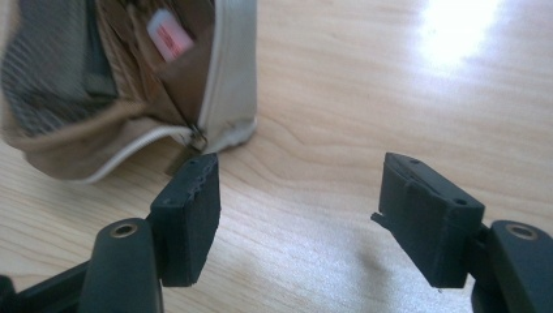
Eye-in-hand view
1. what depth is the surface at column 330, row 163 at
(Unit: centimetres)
around 14.8 centimetres
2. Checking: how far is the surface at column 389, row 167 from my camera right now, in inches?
around 3.6 inches
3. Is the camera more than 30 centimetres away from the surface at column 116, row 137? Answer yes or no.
no
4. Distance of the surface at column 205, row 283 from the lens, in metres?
around 0.119 metres
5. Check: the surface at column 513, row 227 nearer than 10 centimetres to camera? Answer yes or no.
yes
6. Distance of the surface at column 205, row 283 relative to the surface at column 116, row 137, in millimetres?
around 84 millimetres
